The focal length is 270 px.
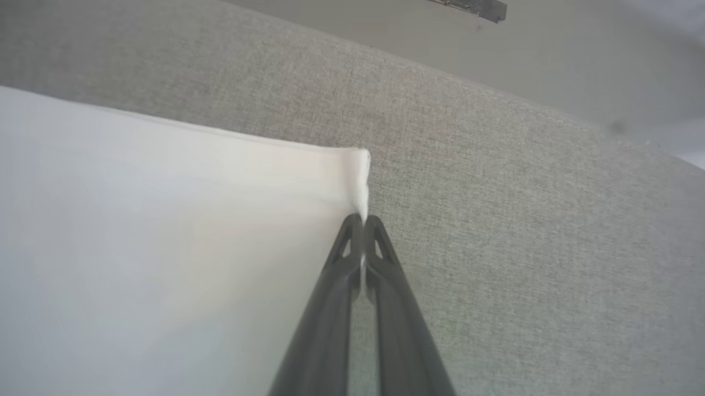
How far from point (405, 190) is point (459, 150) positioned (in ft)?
0.134

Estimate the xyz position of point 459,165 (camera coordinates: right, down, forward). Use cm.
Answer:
(6.2, -1.9, 15.5)

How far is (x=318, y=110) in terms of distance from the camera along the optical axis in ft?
0.501

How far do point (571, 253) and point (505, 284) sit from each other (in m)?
0.044

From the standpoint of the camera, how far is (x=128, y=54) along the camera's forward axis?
147mm

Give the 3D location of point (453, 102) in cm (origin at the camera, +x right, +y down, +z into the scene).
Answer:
(6.0, -5.7, 15.8)

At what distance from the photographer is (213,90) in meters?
0.149

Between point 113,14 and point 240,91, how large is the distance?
94 mm

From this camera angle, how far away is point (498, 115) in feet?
0.527

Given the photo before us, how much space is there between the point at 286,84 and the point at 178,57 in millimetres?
63

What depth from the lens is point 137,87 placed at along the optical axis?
14.3 centimetres

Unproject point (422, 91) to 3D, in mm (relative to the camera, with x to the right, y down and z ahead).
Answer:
(41, -63, 158)

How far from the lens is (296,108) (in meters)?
0.152

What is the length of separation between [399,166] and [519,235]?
7.8 centimetres

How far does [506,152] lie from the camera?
0.520ft

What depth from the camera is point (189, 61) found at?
5.92 inches

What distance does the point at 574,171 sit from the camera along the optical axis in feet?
0.509

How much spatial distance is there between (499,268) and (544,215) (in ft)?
0.138
